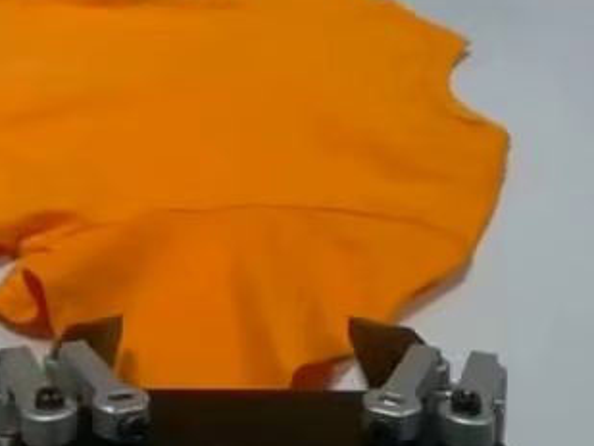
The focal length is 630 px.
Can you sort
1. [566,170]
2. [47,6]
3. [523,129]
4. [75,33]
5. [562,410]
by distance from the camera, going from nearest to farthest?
[562,410]
[566,170]
[523,129]
[75,33]
[47,6]

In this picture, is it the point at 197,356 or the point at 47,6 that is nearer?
the point at 197,356

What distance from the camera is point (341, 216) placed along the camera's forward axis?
301 mm

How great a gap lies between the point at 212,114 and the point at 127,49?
0.441 feet

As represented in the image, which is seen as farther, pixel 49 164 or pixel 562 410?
pixel 49 164

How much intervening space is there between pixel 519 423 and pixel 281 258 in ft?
0.348

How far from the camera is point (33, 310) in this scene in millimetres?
236

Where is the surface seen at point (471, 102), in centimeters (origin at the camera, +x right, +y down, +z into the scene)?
(11.0, -7.7, 41.8)

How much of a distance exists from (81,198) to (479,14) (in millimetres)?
411

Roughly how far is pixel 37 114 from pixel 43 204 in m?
0.106

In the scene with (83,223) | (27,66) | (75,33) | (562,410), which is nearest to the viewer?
(562,410)

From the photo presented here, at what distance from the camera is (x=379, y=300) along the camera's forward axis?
25.4cm

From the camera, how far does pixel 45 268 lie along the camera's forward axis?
0.809 feet

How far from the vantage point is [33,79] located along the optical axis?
1.365 feet

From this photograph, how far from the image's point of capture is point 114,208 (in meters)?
0.297

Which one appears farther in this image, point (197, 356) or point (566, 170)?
point (566, 170)

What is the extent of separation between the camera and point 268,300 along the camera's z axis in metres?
0.249

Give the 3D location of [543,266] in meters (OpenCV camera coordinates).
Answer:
(0.103, 0.018, 0.286)

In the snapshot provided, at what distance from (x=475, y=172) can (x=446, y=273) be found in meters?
0.088

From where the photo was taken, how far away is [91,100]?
0.394 m

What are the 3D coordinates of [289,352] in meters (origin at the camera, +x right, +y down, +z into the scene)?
(-0.004, 0.046, 0.229)

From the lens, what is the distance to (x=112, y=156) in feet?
1.108

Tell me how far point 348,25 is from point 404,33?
4.5 cm
